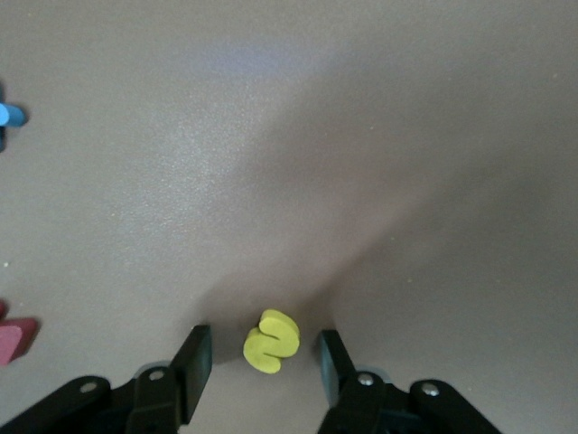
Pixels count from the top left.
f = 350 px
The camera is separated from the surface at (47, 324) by 16.3 centimeters.
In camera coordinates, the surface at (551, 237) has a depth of 14.0 centimeters.
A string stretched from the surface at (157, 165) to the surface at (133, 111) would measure 2.4 centimeters.
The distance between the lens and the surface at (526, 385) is 15.1 centimeters.
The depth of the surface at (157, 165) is 14.6 centimeters.
